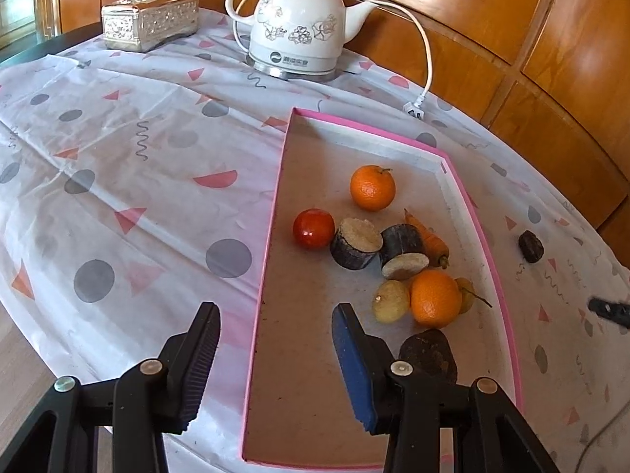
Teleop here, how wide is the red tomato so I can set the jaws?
About 3.0 centimetres.
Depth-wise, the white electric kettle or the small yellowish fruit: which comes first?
The small yellowish fruit.
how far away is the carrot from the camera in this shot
About 22.0 centimetres.
